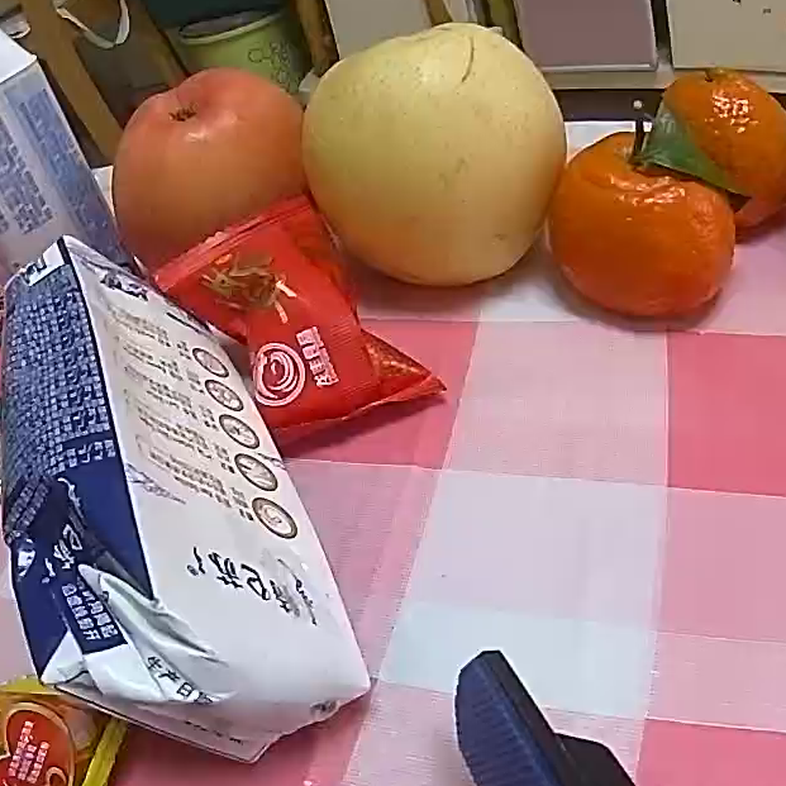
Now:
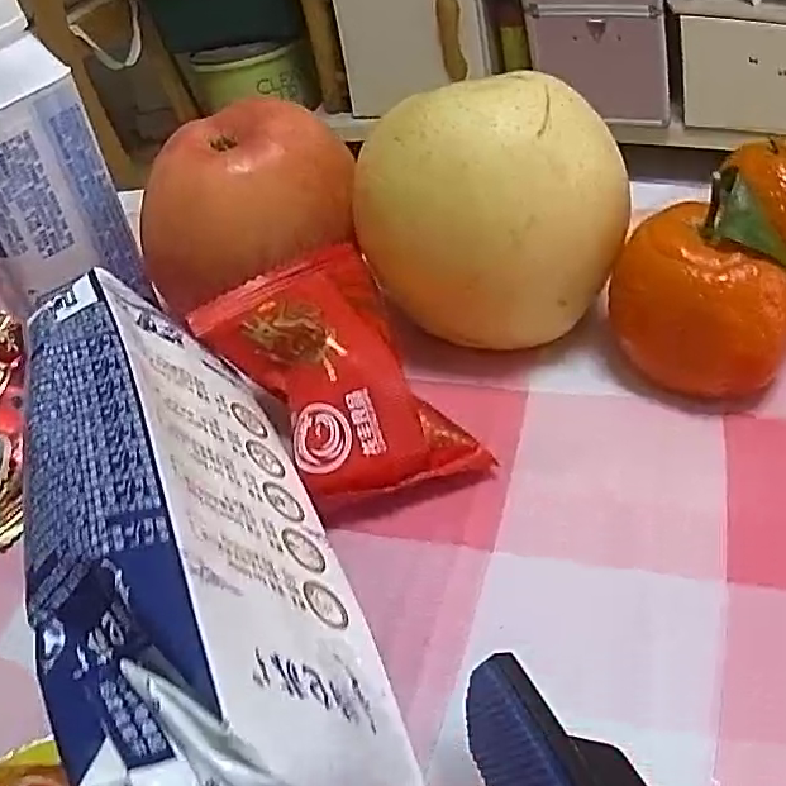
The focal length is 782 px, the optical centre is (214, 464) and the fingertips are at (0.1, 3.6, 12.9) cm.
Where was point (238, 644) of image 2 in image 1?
[176, 541]
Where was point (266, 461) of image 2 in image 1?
[225, 397]
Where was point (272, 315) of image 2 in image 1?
[229, 267]
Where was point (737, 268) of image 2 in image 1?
[665, 191]
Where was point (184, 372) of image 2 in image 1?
[146, 322]
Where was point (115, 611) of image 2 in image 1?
[73, 522]
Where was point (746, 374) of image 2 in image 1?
[680, 291]
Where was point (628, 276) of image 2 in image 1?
[560, 207]
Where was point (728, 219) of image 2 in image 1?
[655, 145]
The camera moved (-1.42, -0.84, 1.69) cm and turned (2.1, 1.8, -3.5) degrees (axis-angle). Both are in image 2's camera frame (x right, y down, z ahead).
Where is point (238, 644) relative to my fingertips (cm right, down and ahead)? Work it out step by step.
Match in image 1: (176, 541)
Lens distortion: small
Without the rotation = (176, 541) rotated by (-2.1, -1.8, 3.5) degrees = (146, 567)
Disparity in x = 146 − 238 = -92 px
Pixels from centre = 146 − 214 = -68 px
Depth = (focal length × move right − pixels from centre × move ahead) ÷ disparity = (782 × (-1.42) − (-68) × 1.69) ÷ (-92) = (-1110.44 − (-114.92)) ÷ (-92) = -995.52 ÷ (-92) = 10.8 cm
Right of the camera = (x − centre x) × depth ÷ focal length = (238 − 214) × 10.8 ÷ 782 = 0.3 cm
Down from the camera = (y − centre y) × depth ÷ focal length = (644 − 464) × 10.8 ÷ 782 = 2.5 cm
Offset = (right, down, depth) − fingertips = (0.3, 2.5, 10.8) − (0.1, 3.6, 12.9) = (0.2, -1.1, -2.1) cm
Would the fingertips close on that exact spot? maybe
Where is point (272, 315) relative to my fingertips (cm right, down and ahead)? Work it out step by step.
Match in image 1: (229, 267)
Lens distortion: small
Without the rotation = (229, 267) rotated by (-2.1, -1.8, 3.5) degrees = (215, 298)
Disparity in x = 215 − 272 = -57 px
Pixels from centre = 215 − 214 = 1 px
Depth = (focal length × move right − pixels from centre × move ahead) ÷ disparity = (782 × (-1.42) − 1 × 1.69) ÷ (-57) = (-1110.44 − 1.69) ÷ (-57) = -1112.13 ÷ (-57) = 19.5 cm
Right of the camera = (x − centre x) × depth ÷ focal length = (272 − 214) × 19.5 ÷ 782 = 1.4 cm
Down from the camera = (y − centre y) × depth ÷ focal length = (315 − 464) × 19.5 ÷ 782 = -3.7 cm
Offset = (right, down, depth) − fingertips = (1.4, -3.7, 19.5) − (0.1, 3.6, 12.9) = (1.3, -7.3, 6.6) cm
Would the fingertips close on that exact spot? no
